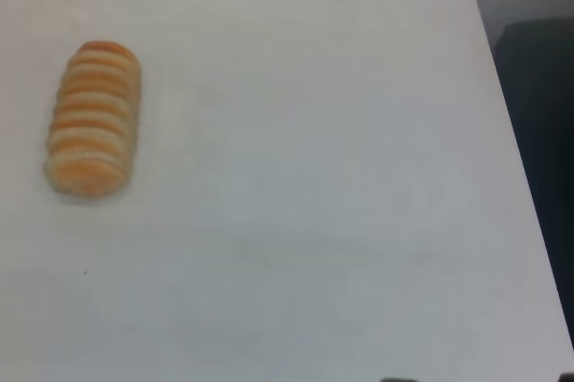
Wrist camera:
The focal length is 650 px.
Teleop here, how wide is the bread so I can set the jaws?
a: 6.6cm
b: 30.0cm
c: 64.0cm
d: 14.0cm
a
